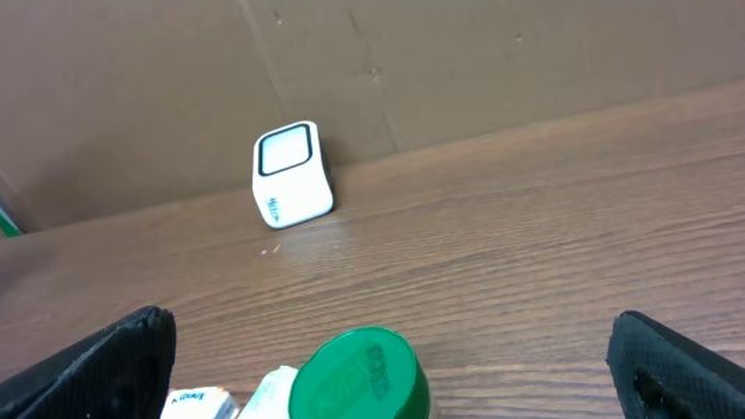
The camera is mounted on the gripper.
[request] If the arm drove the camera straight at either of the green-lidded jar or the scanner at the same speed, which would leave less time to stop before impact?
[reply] the green-lidded jar
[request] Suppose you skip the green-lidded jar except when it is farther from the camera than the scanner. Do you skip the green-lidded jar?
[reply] yes
